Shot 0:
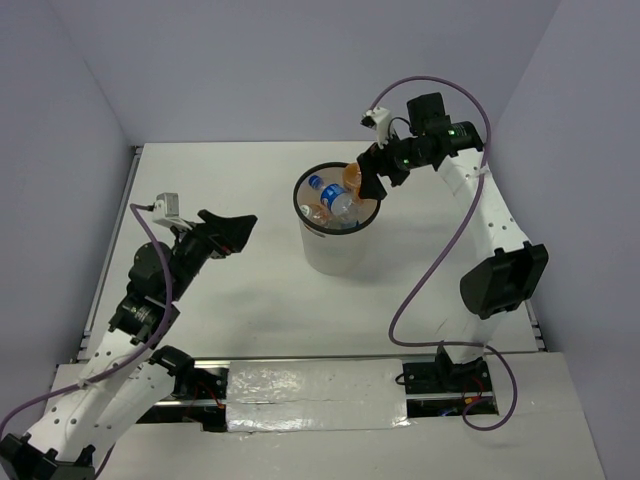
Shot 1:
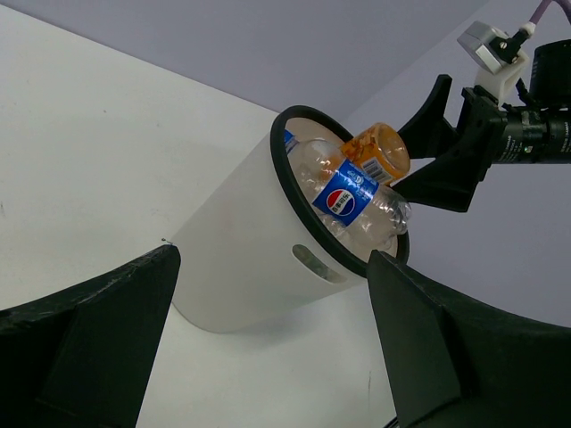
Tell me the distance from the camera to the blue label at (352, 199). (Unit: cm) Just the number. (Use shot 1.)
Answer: 33.3
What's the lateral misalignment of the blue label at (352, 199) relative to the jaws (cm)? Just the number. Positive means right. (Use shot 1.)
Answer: 6.9
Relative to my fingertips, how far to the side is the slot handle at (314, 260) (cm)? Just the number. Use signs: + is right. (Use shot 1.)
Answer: 3.0
